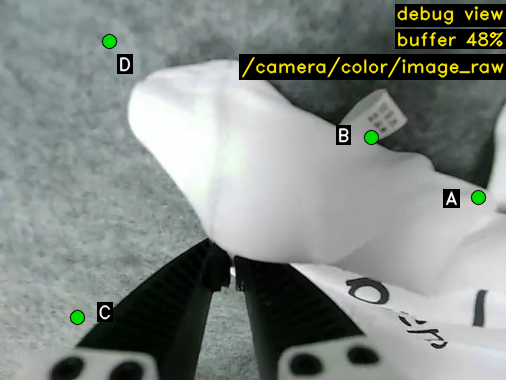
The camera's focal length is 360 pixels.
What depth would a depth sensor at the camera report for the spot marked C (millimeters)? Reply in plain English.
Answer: Seen from the camera, the spot marked C lies at a depth of 185 mm.
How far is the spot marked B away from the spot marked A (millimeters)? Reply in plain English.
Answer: The straight-line distance between the spot marked B and the spot marked A is 36 mm.
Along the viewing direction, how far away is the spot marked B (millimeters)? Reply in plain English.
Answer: The camera sees the spot marked B at a depth of 100 mm.
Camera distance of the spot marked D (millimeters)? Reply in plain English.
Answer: From the lens, the spot marked D is about 90 mm away.
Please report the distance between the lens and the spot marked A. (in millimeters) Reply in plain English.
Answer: The estimated depth of the spot marked A from the camera is 104 mm.
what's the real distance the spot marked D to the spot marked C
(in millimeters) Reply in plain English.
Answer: A straight line from the spot marked D to the spot marked C would be 149 mm long.
